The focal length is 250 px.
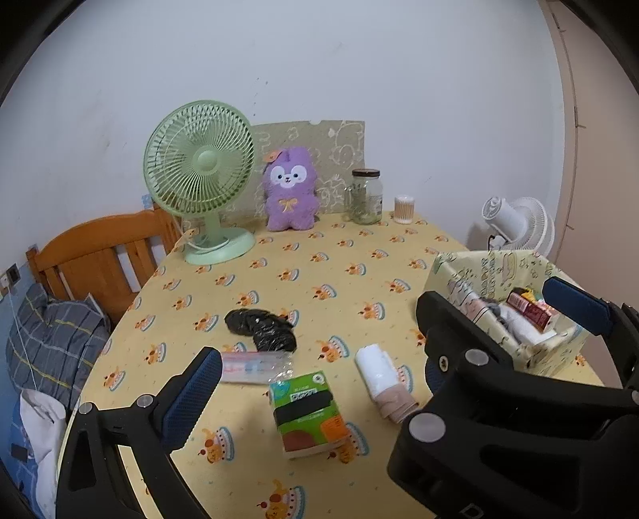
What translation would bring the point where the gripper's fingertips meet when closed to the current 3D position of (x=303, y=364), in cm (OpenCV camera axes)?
(-2.0, 5.8, 12.6)

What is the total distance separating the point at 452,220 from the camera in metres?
0.773

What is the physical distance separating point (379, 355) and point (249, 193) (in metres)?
0.580

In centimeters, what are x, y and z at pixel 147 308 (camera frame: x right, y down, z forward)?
(-30.1, 5.0, 34.6)

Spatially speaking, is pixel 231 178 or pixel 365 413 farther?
pixel 231 178

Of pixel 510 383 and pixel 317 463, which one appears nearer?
pixel 510 383

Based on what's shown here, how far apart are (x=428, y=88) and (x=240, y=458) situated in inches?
36.02

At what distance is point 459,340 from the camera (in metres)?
0.073

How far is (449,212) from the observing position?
0.757 metres

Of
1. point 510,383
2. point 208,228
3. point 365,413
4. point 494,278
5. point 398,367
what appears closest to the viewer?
point 510,383

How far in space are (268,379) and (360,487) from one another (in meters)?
0.131

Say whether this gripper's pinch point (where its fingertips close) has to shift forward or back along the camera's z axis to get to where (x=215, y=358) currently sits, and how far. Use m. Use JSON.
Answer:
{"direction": "back", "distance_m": 0.028}

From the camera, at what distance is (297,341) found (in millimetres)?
289

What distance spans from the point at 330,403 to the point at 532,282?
1.067 ft

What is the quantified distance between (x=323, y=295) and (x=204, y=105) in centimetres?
37.8

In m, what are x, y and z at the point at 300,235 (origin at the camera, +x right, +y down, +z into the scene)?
(-0.050, -0.102, 0.568)

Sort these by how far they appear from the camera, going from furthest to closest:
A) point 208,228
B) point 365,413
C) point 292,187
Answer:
point 292,187, point 208,228, point 365,413

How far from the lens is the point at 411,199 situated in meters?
0.601

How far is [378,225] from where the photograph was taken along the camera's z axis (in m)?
0.619

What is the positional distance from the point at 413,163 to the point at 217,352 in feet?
2.468

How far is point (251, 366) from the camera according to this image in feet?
0.740

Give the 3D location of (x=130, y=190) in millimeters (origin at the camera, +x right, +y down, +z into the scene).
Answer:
(-588, -274, 550)

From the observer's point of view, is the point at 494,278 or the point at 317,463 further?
the point at 494,278

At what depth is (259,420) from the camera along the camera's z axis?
0.198 metres

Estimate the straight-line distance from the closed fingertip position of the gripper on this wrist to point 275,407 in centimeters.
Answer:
10.5

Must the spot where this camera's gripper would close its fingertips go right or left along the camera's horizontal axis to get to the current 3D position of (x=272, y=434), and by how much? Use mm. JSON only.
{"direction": "left", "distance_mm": 44}

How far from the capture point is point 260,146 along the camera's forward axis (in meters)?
0.581
